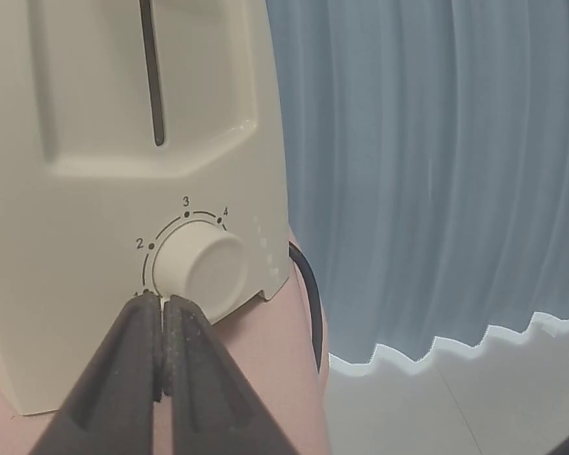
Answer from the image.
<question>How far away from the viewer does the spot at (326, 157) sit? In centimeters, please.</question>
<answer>It's about 82.8cm away.</answer>
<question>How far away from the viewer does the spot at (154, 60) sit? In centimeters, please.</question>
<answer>About 8.5cm.</answer>
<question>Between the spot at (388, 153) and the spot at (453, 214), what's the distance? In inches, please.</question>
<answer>9.5in or so.</answer>
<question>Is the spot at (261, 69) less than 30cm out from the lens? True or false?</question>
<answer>true</answer>
